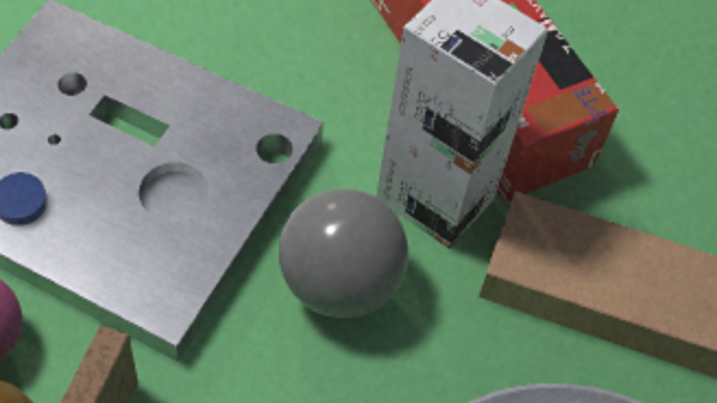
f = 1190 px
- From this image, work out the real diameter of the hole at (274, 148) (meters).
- roughly 0.02 metres
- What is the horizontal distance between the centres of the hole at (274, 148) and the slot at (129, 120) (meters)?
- roughly 0.08 metres
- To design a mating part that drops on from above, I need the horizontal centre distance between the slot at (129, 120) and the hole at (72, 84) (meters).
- roughly 0.04 metres
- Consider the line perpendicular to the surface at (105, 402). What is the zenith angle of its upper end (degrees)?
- roughly 89°
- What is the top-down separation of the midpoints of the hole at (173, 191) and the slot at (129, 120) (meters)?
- roughly 0.05 metres
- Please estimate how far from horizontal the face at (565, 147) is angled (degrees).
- roughly 90°
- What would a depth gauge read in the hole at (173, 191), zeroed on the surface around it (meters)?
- roughly 0.01 metres
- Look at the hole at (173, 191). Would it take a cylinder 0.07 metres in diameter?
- nope
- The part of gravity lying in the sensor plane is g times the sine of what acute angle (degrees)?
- roughly 32°
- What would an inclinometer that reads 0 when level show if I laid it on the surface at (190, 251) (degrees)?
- roughly 0°
